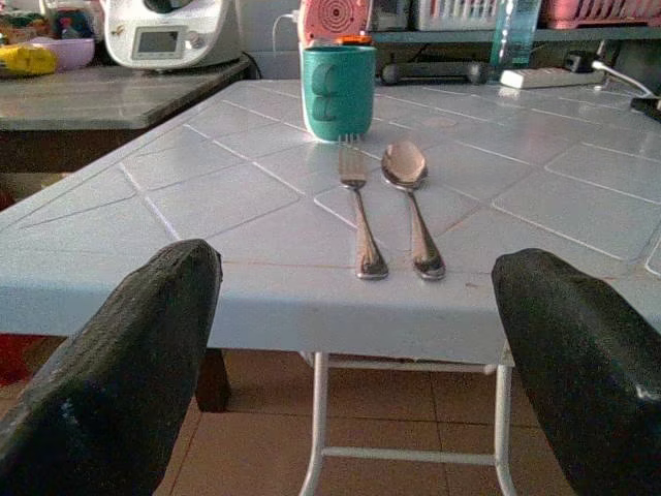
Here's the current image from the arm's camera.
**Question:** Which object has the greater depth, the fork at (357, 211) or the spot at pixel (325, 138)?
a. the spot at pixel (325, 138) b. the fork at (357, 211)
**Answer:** a.

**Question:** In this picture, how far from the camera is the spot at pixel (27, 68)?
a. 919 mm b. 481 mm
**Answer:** a.

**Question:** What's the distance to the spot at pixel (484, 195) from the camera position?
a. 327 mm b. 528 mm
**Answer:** a.

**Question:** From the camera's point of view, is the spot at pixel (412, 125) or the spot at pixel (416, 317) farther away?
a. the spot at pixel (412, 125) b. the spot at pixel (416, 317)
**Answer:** a.

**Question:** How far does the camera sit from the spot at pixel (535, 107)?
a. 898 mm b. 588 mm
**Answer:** b.

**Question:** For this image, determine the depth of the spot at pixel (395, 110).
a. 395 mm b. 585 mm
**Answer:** b.

